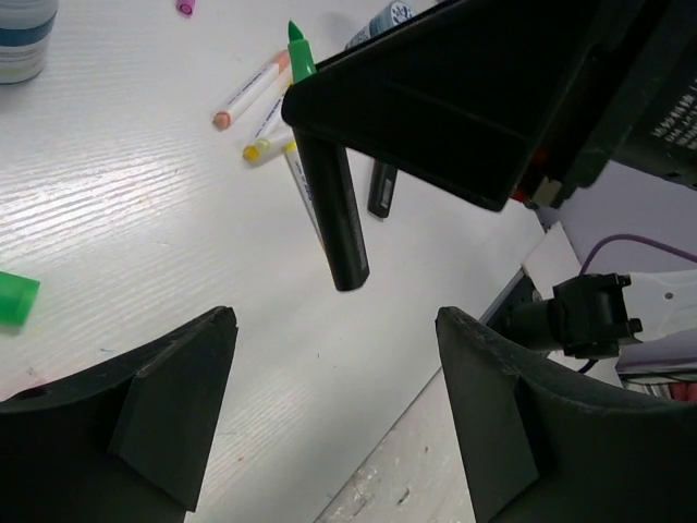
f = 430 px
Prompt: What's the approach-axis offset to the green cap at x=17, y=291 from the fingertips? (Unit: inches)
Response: About 1.9 inches, forward only.

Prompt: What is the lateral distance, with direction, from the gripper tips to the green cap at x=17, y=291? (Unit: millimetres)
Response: Roughly 169 millimetres left.

